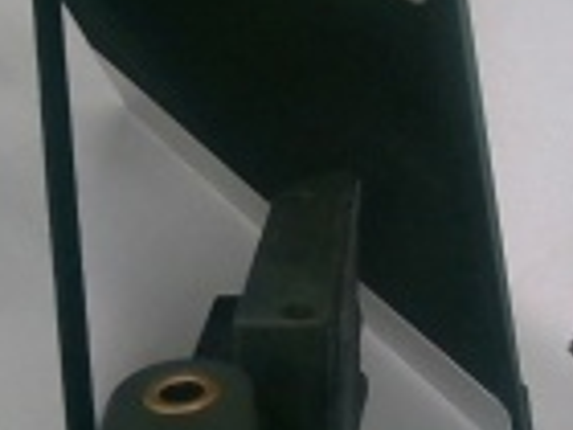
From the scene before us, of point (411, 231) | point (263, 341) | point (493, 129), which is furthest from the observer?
point (493, 129)

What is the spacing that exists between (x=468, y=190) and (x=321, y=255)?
0.043 metres

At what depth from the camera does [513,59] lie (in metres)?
0.277

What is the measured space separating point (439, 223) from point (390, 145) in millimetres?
15

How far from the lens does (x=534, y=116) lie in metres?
0.258

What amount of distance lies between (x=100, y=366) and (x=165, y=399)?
14.5 centimetres

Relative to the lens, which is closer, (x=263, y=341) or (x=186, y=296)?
(x=263, y=341)

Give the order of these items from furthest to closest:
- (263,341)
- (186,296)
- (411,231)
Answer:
(186,296) > (411,231) > (263,341)

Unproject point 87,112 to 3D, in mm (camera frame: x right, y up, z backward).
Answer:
(-58, 31, -272)

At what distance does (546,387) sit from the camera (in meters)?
0.197

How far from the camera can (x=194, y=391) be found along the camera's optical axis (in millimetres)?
71

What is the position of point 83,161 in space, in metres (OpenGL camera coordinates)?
(-0.056, 0.015, -0.258)

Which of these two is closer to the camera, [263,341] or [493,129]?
[263,341]

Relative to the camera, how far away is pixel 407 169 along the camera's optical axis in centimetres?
13.1

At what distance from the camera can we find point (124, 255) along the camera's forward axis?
0.233 m

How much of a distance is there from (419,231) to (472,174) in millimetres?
30

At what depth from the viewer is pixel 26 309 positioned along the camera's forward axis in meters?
0.224

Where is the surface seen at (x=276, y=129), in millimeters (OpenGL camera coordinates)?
(-1, 16, -166)

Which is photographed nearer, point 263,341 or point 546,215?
point 263,341

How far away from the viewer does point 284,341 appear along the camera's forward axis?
0.072 meters

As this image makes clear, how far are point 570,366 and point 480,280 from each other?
76 millimetres

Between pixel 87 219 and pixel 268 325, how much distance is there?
0.179 meters

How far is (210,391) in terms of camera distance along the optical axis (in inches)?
2.75
